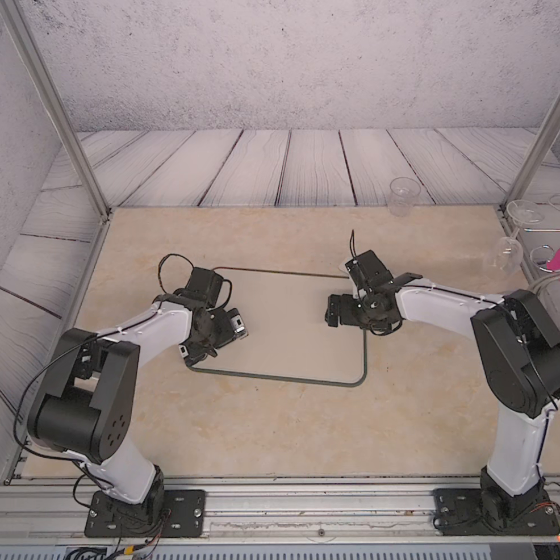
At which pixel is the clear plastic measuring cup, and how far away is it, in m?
(404, 190), 1.221 m
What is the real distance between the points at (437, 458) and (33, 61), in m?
1.151
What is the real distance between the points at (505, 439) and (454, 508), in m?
0.234
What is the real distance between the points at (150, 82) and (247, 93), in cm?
22.4
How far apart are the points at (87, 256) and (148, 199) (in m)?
0.231
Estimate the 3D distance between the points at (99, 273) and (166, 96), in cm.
47.8
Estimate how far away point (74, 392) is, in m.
0.493
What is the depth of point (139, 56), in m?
0.940
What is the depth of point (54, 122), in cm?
102.7
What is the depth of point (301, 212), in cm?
123.9
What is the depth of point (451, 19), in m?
0.884
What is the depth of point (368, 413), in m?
0.866
